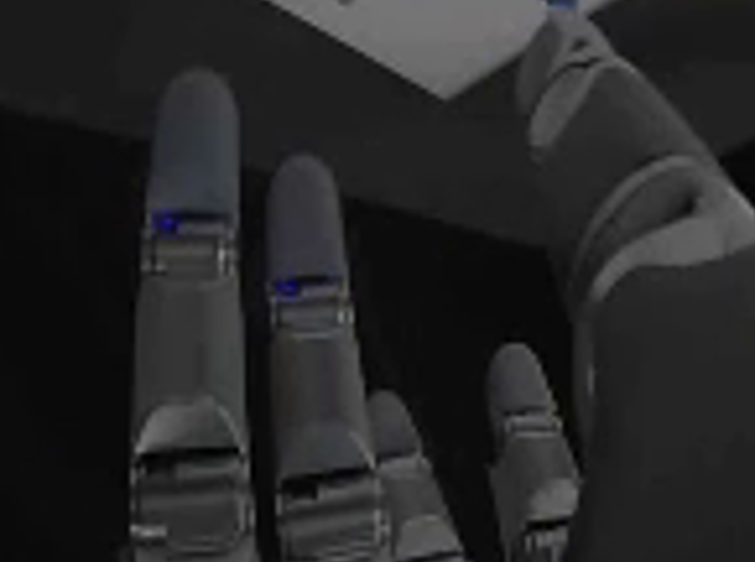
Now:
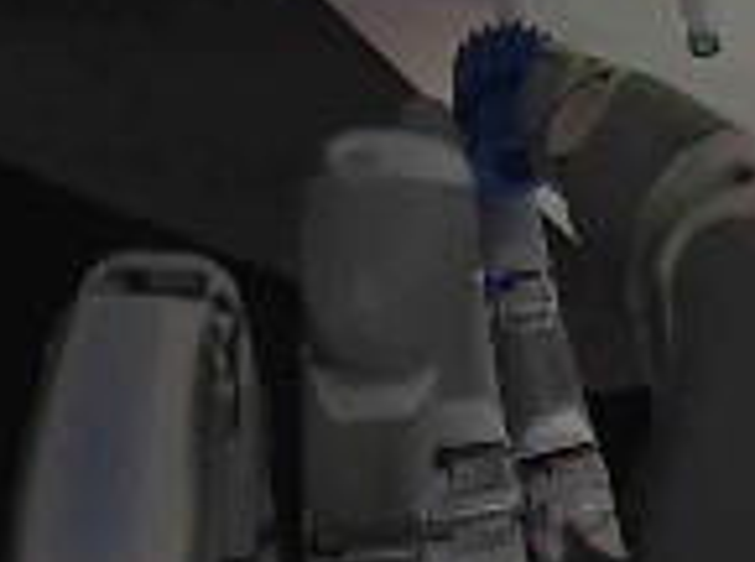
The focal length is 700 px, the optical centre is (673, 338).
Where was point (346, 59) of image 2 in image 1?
[275, 21]
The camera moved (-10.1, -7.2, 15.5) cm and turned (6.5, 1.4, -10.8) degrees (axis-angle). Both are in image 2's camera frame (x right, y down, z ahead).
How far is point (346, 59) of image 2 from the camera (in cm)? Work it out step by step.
Match in image 1: (275, 21)
Lens distortion: too large to triangulate
Depth by eye ≈ 15.6 cm
